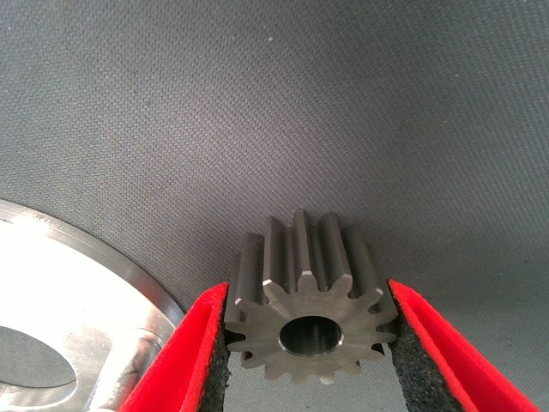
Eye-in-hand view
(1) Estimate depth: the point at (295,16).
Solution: I'd say 6.5 centimeters.
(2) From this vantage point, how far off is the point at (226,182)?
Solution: Approximately 8.4 centimeters.
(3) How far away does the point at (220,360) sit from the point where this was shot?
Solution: About 7.4 centimeters.
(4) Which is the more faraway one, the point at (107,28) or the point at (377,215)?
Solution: That's the point at (377,215).
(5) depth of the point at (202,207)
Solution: Approximately 8.7 centimeters.
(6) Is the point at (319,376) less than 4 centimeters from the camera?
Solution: nope
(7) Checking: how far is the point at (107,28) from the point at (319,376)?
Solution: Approximately 9.7 centimeters.
